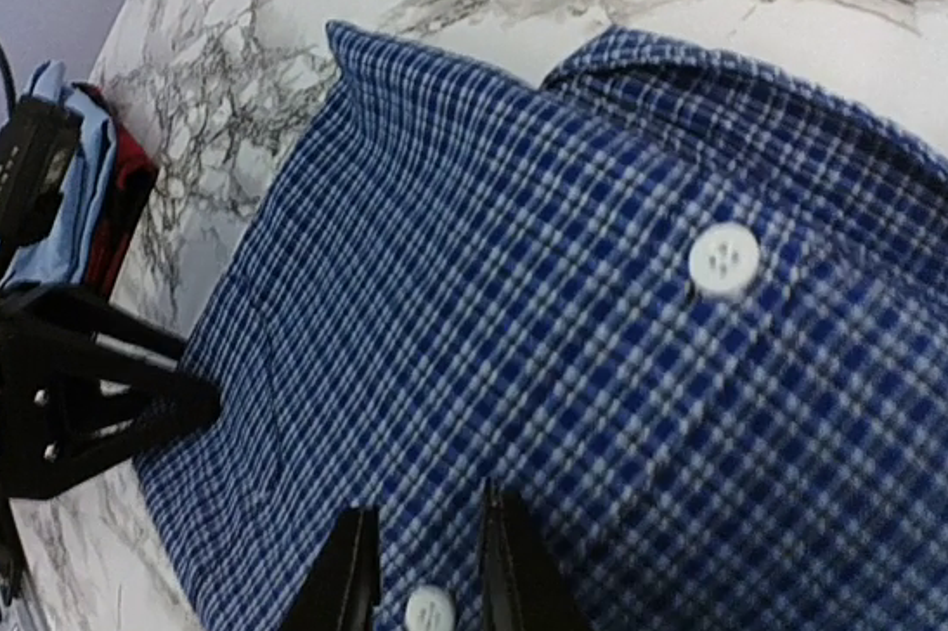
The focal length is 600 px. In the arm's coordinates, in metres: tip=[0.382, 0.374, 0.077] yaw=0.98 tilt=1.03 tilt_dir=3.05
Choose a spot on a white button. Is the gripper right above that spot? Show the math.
White button: at (428, 616)
Where the gripper would land: (562, 505)
Offset right in the picture ~ -0.012 m
Offset up in the picture ~ -0.021 m
Picture right, in the arm's axes = (cos(yaw), sin(yaw)) = (cos(0.98), sin(0.98)) = (0.557, 0.830)
Picture up, in the arm's axes = (-sin(yaw), cos(yaw)) = (-0.830, 0.557)
Move = offset right * picture right + offset up * picture up = -0.012 * (0.557, 0.830) + (-0.021) * (-0.830, 0.557) = (0.011, -0.022) m
Target = tip + move = (0.382, 0.374) + (0.011, -0.022) = (0.393, 0.352) m
Length of the move = sqrt(0.011**2 + (-0.022)**2) = 0.025 m
Lined up (within 0.02 m)? 0.025 >= 0.02, so no
